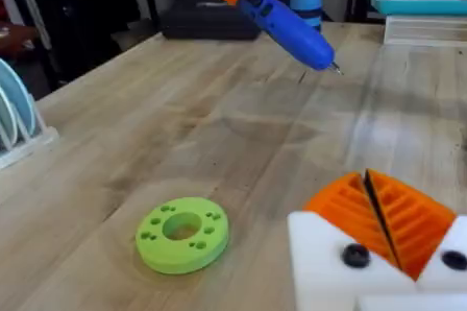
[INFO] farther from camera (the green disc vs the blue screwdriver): the blue screwdriver
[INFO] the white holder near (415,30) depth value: 78 centimetres
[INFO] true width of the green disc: 8 centimetres
